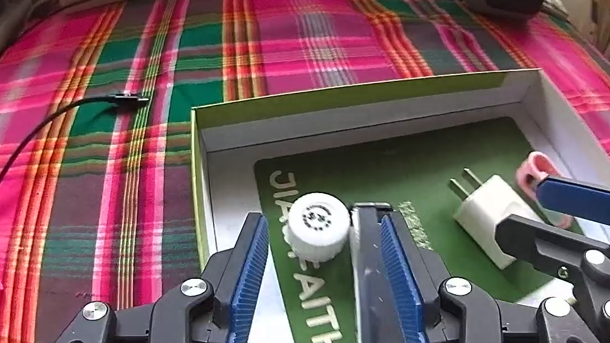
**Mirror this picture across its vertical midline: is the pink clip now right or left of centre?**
Left

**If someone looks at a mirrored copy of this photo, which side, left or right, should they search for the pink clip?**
Left

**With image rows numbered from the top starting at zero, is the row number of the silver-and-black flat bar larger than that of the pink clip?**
Yes

